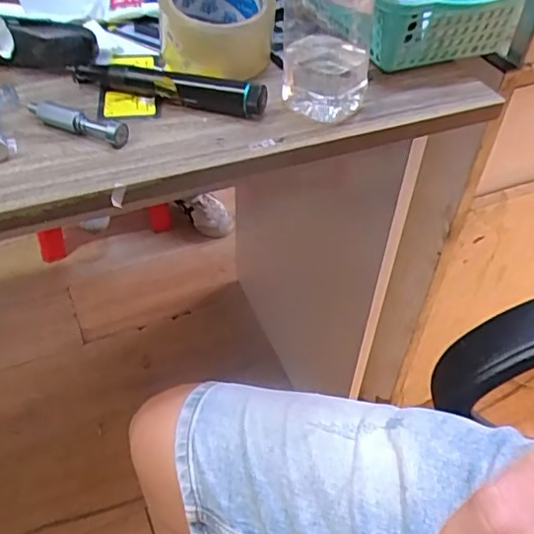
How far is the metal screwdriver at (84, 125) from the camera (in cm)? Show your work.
Opposite edges: (26, 105), (128, 138)
Physical size parallel to the image plane ≈ 8.1 cm
Size in the image = √((128 - 26)² + (138 - 105)²) = 107 px
Focal length ≈ 570 px
Distance from the camera = focal length × physical size / size in the image = 570 × 8.1 / 107 = 43.1 cm
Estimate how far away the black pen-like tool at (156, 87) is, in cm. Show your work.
Opposite edges: (72, 75), (266, 102)
Physical size parallel to the image plane ≈ 15.9 cm
Size in the image = √((266 - 72)² + (102 - 75)²) = 196 px
Distance from the camera = focal length × physical size / size in the image = 570 × 15.9 / 196 = 46.2 cm
